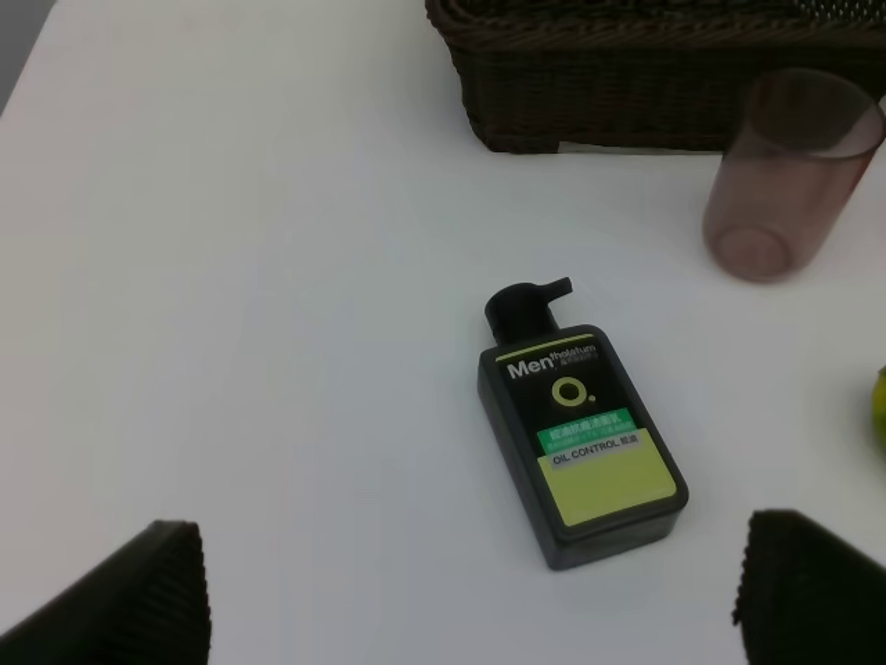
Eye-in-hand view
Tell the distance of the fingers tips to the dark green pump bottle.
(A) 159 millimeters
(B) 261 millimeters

(B) 261 millimeters

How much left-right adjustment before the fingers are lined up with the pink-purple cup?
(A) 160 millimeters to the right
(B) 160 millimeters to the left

(A) 160 millimeters to the right

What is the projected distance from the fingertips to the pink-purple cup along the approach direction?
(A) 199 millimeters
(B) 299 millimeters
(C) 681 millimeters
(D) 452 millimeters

(B) 299 millimeters

